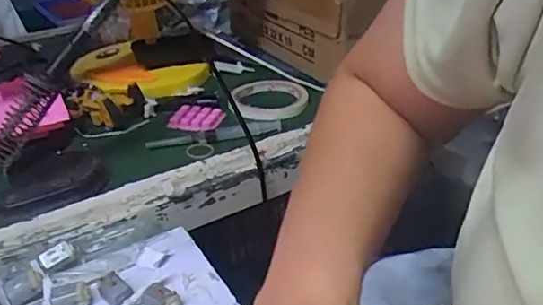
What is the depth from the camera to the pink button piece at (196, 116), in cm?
65.2
